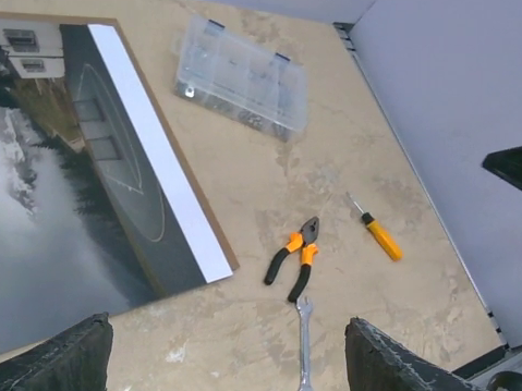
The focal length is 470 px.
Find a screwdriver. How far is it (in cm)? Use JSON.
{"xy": [377, 231], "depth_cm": 72.1}
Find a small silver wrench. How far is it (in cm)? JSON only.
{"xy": [303, 304], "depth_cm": 60.0}
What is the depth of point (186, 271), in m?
0.538
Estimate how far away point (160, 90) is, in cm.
64.6
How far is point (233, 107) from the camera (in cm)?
67.4
